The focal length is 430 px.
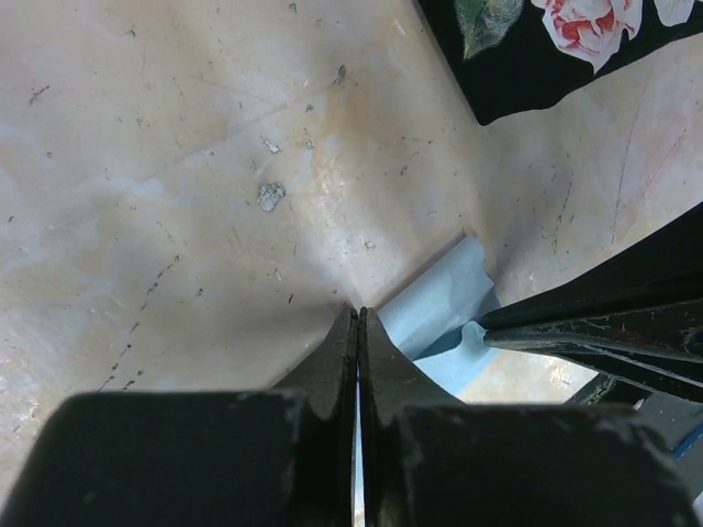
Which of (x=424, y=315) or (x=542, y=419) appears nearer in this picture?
(x=542, y=419)

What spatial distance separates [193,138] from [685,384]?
0.600ft

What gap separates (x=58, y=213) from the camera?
109 millimetres

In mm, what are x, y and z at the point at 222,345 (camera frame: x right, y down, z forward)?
(-43, 26, 135)

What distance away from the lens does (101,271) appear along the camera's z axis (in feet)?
0.381

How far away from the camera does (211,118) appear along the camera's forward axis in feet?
0.393

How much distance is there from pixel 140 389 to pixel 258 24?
4.39 inches

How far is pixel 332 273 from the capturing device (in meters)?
0.146

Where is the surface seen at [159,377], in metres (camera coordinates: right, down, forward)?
(-0.060, 0.034, 0.129)

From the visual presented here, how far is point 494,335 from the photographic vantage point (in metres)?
0.167

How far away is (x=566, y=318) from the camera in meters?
0.143

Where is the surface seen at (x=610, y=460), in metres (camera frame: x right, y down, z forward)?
(0.018, 0.014, 0.031)

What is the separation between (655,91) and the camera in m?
0.199

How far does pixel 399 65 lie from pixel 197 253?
0.290 feet

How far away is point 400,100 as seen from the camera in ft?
0.471

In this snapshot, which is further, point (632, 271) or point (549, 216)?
point (549, 216)

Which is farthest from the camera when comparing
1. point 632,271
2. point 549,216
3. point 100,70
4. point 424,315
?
point 549,216

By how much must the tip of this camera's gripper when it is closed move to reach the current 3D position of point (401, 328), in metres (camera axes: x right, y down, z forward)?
(0.016, 0.005, 0.010)

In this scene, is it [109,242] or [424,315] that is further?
[424,315]

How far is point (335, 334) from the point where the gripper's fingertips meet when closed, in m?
0.032

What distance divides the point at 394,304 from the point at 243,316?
55 millimetres

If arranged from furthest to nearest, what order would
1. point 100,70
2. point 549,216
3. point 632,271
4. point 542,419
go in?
point 549,216 > point 632,271 > point 100,70 > point 542,419

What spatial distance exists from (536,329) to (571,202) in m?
0.072

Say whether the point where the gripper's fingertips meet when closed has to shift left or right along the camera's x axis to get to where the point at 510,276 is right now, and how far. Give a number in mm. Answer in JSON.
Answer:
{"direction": "right", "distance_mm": 65}

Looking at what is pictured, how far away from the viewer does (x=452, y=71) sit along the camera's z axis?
145 mm

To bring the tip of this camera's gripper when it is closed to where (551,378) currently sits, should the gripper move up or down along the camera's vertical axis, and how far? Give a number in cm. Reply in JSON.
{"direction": "down", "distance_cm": 3.7}
